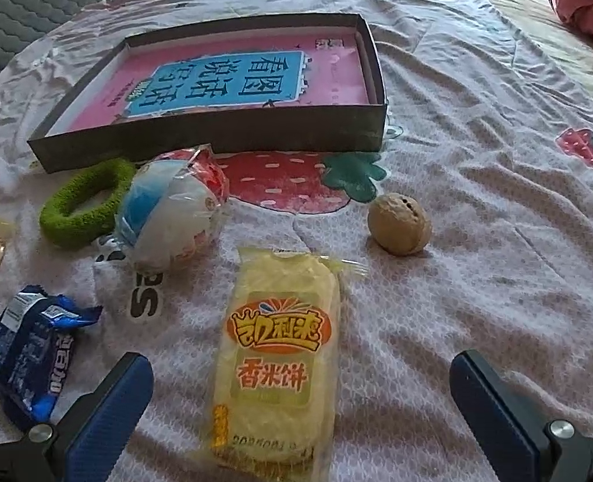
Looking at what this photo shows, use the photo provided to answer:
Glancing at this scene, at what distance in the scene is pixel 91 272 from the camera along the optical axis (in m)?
0.177

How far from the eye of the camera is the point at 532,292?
0.147 m

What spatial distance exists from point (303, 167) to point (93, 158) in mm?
173

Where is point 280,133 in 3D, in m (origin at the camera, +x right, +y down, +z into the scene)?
(-0.011, -0.073, 0.235)

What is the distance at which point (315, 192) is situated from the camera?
0.689 ft

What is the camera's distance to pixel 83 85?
0.312 metres

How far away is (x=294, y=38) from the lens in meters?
0.368

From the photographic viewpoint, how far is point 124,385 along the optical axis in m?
0.086

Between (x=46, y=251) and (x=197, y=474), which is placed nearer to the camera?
(x=197, y=474)

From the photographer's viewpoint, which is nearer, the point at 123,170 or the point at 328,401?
the point at 328,401

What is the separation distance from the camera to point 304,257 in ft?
0.446

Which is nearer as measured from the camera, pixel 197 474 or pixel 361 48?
pixel 197 474

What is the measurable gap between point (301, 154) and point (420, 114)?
10.8 cm

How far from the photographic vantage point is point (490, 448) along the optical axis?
72 mm

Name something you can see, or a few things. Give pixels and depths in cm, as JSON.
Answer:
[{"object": "dark shallow box", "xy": [214, 134], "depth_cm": 23.7}, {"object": "walnut", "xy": [400, 226], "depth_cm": 16.4}, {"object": "blue-white wrapped egg", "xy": [171, 213], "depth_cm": 14.6}]

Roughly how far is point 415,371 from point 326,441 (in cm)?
4.7

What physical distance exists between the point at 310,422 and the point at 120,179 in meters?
0.192

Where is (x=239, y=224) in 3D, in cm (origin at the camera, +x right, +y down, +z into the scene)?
(-3.1, -0.9, 19.4)
